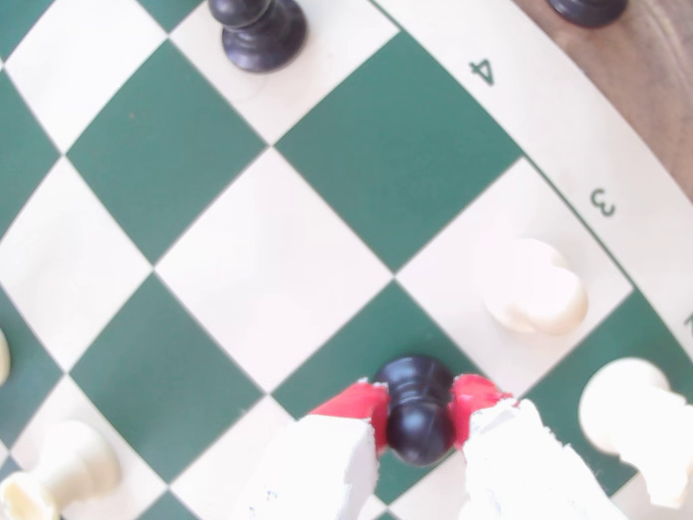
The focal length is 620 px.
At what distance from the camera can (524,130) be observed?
12.1 cm

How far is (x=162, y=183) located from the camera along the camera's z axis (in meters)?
0.127

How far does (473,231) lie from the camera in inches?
4.86

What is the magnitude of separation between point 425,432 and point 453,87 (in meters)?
0.069

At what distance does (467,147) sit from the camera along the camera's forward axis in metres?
0.122

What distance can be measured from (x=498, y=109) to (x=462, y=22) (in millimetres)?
21

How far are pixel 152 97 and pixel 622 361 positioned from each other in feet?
0.390

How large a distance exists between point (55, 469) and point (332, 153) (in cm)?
9.3

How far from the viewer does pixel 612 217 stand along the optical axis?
12.1 cm

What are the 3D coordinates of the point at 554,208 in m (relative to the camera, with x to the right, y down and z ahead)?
(0.043, -0.011, 0.122)

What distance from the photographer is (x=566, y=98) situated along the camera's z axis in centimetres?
12.0

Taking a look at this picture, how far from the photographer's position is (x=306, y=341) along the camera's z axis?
0.418 ft

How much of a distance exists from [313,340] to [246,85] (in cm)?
5.6

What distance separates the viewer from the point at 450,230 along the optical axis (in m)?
0.124

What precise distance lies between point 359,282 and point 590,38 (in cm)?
7.5

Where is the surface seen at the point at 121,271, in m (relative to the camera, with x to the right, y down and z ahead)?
(-0.051, 0.002, 0.130)

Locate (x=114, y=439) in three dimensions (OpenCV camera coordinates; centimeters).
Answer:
(-5.7, 4.3, 13.3)

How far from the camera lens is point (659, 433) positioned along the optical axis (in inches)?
3.67
